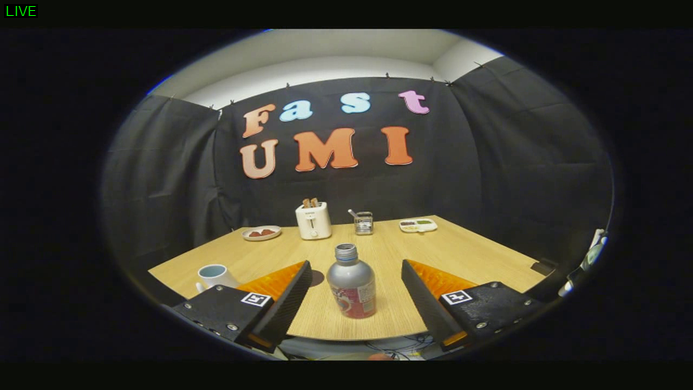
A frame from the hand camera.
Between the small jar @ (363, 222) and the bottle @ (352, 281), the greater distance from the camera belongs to the small jar.
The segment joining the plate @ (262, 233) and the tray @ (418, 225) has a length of 74 cm.
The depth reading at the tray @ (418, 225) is 71 cm.
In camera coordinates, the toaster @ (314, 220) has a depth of 69 cm.
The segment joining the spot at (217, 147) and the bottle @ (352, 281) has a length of 134 cm.
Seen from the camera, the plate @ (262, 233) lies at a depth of 77 cm.
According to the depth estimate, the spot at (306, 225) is 69 cm from the camera.
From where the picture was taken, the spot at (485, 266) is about 31 cm away.
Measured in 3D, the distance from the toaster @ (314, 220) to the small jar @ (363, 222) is 20 cm.
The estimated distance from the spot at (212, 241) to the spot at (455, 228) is 120 cm.
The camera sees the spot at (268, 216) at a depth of 102 cm.
